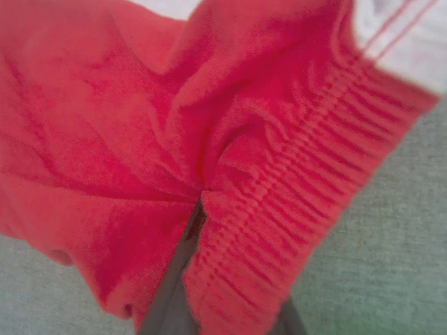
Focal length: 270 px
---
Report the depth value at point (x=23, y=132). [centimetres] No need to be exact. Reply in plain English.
The estimated depth of point (x=23, y=132) from the camera is 13 centimeters.
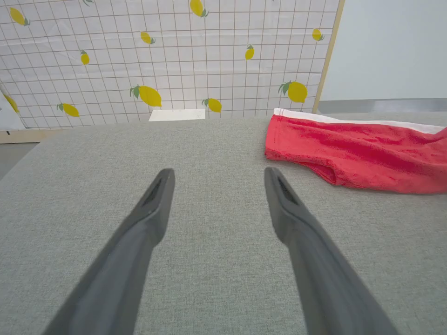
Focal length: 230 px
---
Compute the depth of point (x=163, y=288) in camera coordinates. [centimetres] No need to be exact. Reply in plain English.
Relative to the camera, point (x=163, y=288) sits at a depth of 19 centimeters.
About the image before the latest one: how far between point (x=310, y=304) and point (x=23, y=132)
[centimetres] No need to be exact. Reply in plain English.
The Euclidean distance from point (x=310, y=304) to point (x=23, y=132) measures 15 centimeters.
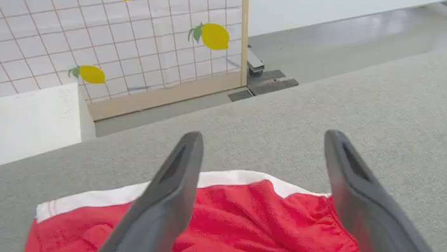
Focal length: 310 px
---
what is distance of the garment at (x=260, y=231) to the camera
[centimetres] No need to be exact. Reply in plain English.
The distance from the camera to the garment at (x=260, y=231) is 26 centimeters.
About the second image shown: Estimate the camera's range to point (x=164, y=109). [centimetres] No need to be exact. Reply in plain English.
Measured from the camera, point (x=164, y=109) is 92 centimeters away.
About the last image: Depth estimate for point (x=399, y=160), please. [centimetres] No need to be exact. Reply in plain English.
Point (x=399, y=160) lies at roughly 34 centimeters from the camera.
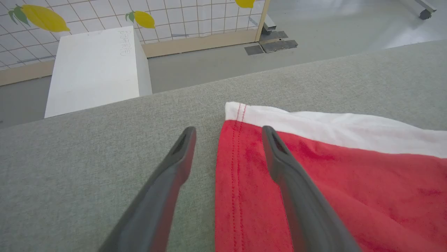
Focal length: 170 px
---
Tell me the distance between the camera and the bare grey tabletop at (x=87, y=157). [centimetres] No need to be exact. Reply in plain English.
The camera sees the bare grey tabletop at (x=87, y=157) at a depth of 14 centimeters.
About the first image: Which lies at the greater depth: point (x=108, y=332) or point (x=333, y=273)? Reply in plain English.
Between point (x=108, y=332) and point (x=333, y=273), the greater distance from the camera belongs to point (x=108, y=332).
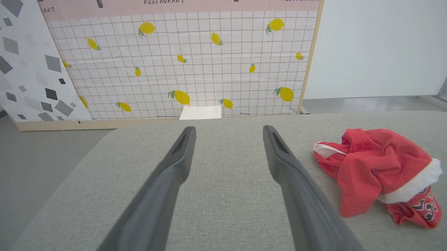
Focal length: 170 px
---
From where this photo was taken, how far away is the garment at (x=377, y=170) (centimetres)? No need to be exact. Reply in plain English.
Seen from the camera, the garment at (x=377, y=170) lies at a depth of 22 centimeters.
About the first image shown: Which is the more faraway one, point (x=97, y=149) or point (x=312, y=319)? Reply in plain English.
Depth comparison of point (x=97, y=149) and point (x=312, y=319): the farther is point (x=97, y=149).
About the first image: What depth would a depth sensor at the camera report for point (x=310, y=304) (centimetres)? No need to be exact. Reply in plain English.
From where the picture was taken, point (x=310, y=304) is about 9 centimeters away.
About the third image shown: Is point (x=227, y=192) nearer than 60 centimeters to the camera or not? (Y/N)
Y
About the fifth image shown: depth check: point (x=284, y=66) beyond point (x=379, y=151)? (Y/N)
Y
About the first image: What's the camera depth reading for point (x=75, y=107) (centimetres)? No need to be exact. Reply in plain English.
The camera sees point (x=75, y=107) at a depth of 12 centimeters.
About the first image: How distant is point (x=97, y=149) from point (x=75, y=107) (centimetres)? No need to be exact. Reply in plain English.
The distance of point (x=75, y=107) from point (x=97, y=149) is about 3 centimeters.
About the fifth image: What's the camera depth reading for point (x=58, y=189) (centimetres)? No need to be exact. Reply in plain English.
The camera is separated from point (x=58, y=189) by 31 centimeters.
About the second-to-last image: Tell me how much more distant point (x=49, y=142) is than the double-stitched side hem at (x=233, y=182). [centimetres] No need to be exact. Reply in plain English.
Behind the double-stitched side hem at (x=233, y=182), at a greater camera distance, sits point (x=49, y=142), by 2 centimeters.
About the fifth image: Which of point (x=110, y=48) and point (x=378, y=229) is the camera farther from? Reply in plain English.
Seen from the camera, of point (x=110, y=48) and point (x=378, y=229) the further one is point (x=110, y=48).
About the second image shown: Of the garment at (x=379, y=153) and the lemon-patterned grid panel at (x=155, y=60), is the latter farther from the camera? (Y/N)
Y
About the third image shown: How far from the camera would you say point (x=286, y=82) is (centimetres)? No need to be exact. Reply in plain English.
The camera is separated from point (x=286, y=82) by 105 centimeters.
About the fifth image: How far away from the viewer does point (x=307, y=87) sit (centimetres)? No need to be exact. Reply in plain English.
The camera sees point (x=307, y=87) at a depth of 114 centimeters.
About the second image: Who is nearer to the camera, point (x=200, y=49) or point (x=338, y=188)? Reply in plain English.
Comparing point (x=200, y=49) with point (x=338, y=188), the nearer to the camera is point (x=338, y=188).
